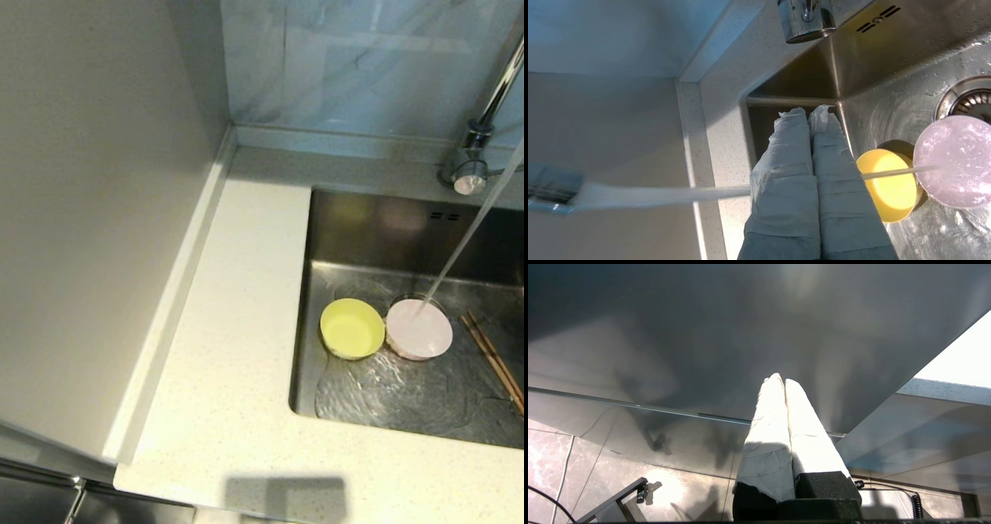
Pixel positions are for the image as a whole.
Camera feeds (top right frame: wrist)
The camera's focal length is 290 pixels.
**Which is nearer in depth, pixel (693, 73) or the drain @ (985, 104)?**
The drain @ (985, 104).

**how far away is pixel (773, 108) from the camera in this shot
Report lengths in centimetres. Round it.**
52 cm.

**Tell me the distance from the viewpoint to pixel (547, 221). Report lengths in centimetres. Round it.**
50 cm.

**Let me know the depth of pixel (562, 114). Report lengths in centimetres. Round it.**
54 cm.

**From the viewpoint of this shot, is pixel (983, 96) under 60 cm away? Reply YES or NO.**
YES.

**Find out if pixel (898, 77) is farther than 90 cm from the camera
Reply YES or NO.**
NO.

